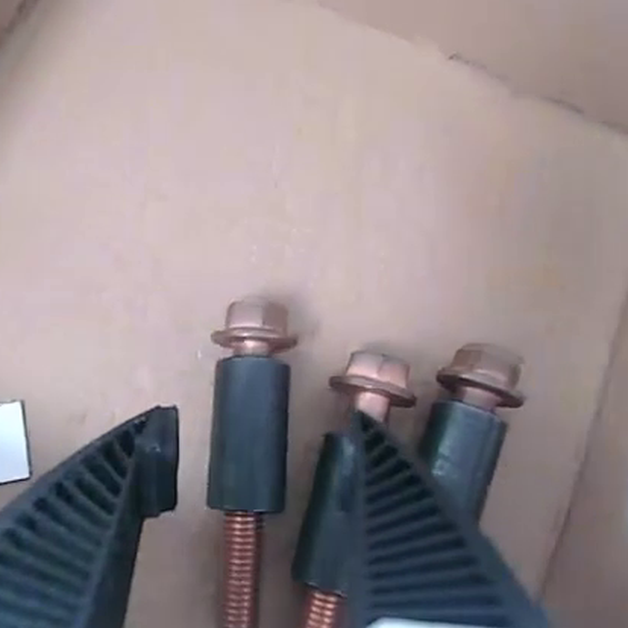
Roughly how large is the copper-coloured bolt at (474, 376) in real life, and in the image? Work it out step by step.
Physical size ≈ 1.8 cm
Endpoints: (437, 376), (519, 376)
Size in pixels = 519 - 437 = 82 px
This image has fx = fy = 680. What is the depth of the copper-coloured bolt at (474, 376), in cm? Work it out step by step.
Distance = focal length * physical size / size in pixels = 680 * 1.8 / 82 = 14.9 cm
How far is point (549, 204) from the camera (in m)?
0.191
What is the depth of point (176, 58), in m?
0.193
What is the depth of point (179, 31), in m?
0.195
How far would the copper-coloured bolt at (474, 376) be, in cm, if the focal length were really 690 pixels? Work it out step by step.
Distance = focal length * physical size / size in pixels = 690 * 1.8 / 82 = 15.1 cm
